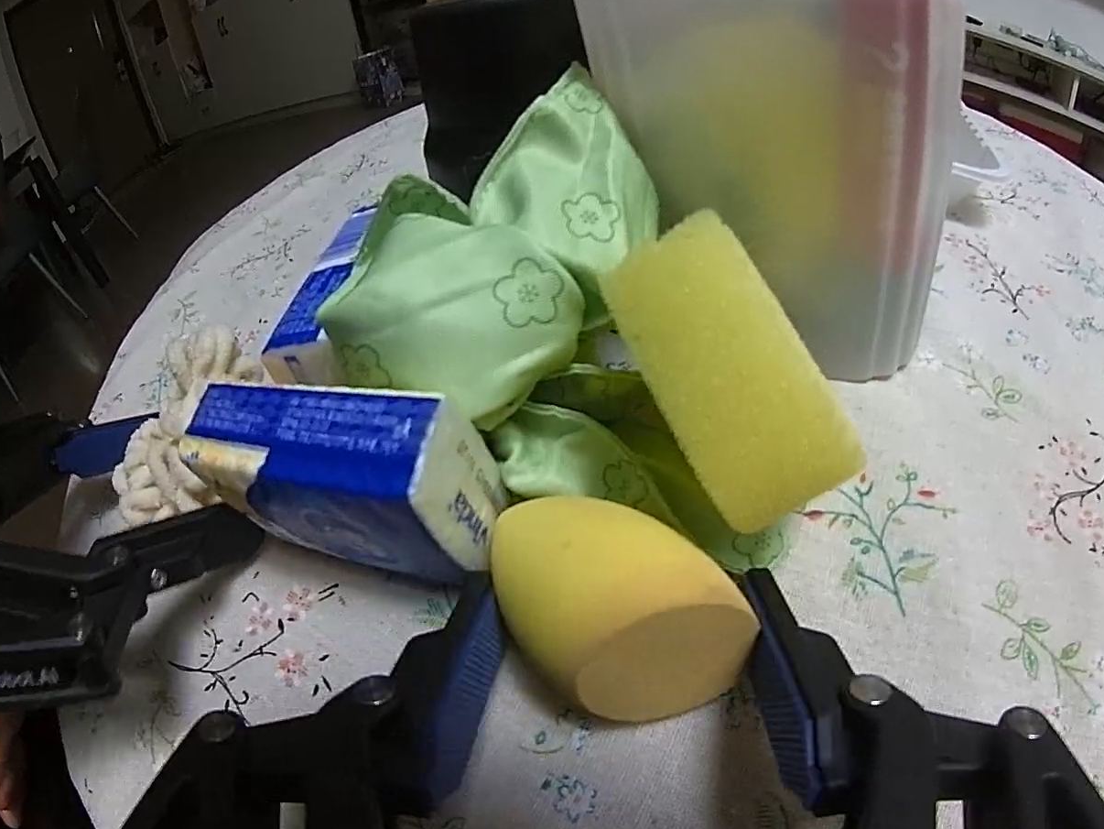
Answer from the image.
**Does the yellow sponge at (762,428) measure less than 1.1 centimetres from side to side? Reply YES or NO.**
NO

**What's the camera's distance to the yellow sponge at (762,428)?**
8.9 centimetres

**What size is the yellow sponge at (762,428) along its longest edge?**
5.1 centimetres

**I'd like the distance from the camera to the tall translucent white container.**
11.1 centimetres

